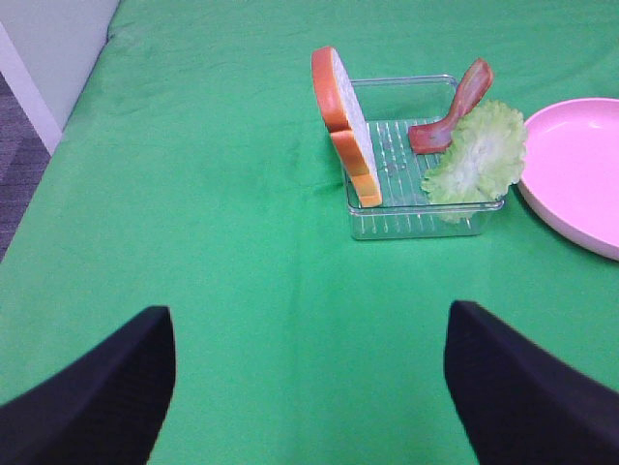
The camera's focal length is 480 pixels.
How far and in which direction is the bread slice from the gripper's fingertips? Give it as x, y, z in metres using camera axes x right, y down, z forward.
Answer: (0.027, -0.092, 0.229)
